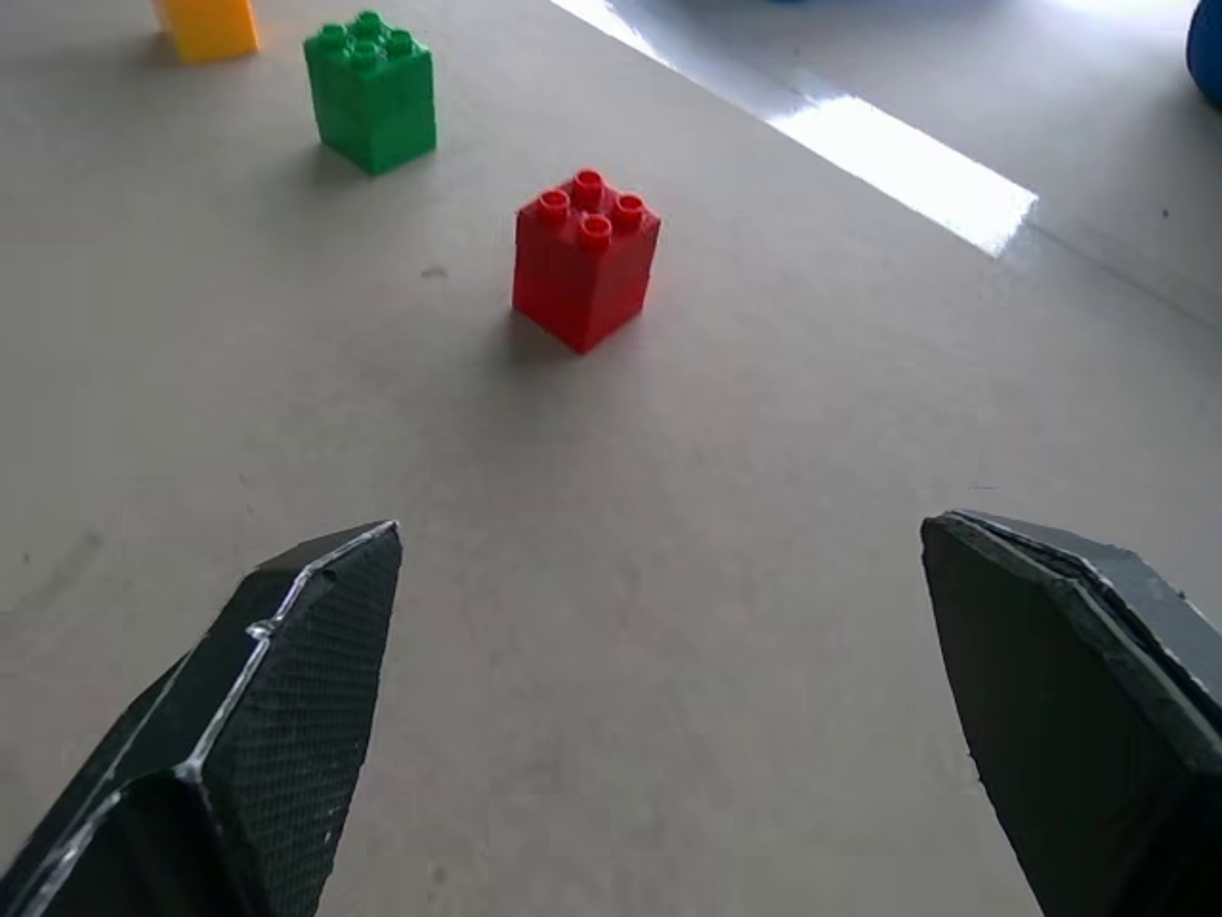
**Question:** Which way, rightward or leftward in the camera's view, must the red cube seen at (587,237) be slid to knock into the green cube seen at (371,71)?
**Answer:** Leftward.

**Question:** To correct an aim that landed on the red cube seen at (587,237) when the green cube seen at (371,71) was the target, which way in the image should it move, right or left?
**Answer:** Left.

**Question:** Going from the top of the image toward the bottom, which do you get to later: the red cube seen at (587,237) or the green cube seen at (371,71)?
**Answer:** The red cube.

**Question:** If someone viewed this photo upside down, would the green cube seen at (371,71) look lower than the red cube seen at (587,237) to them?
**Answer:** Yes.

